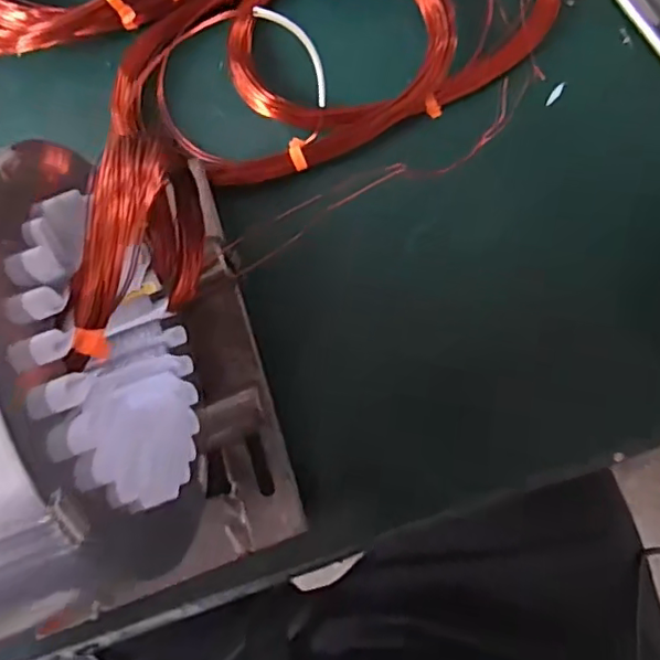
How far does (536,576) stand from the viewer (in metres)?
0.478

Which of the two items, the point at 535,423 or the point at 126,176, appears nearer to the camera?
the point at 126,176

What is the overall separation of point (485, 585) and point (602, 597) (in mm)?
79

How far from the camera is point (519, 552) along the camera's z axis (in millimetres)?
492

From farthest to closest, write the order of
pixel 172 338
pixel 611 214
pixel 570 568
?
pixel 570 568 → pixel 611 214 → pixel 172 338

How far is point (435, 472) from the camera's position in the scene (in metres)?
0.405

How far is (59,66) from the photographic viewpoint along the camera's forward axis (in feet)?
1.318

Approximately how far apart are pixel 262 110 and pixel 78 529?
270mm

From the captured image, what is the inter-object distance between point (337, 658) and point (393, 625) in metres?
0.043

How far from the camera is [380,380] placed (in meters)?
0.410

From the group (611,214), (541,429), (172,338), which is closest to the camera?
(172,338)

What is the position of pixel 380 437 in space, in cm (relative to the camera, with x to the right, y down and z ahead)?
(3.4, 6.2, 41.2)

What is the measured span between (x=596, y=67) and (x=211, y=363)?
274mm

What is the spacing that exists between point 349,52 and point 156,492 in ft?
0.940

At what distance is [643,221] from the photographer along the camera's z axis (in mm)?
335

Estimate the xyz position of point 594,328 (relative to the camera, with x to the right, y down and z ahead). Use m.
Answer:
(0.158, -0.003, 0.362)

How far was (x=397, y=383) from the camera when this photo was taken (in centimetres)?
40.8

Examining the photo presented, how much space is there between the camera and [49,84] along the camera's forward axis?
404 millimetres

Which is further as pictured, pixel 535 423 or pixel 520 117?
pixel 535 423

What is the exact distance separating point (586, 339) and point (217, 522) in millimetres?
224

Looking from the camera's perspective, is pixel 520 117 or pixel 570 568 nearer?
pixel 520 117

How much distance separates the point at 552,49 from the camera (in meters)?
0.337

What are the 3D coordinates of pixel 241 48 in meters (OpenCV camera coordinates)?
(-0.055, -0.176, 0.364)
